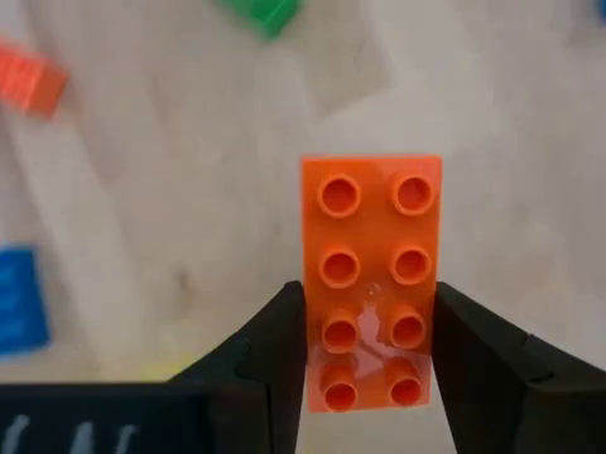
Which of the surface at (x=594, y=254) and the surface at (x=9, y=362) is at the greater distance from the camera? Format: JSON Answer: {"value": "surface at (x=9, y=362)"}
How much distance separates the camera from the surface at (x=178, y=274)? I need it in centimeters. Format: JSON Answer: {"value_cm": 24.9}
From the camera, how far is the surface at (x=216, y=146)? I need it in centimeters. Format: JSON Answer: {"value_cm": 24.7}
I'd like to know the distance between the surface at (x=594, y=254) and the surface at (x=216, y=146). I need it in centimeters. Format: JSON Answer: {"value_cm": 22.2}
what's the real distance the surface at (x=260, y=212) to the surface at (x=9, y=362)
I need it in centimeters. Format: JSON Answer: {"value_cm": 18.8}
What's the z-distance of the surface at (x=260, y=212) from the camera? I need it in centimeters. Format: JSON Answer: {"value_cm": 24.2}
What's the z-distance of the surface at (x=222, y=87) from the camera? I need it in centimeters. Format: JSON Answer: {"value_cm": 24.7}
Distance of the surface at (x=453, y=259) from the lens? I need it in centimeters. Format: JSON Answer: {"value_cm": 22.5}
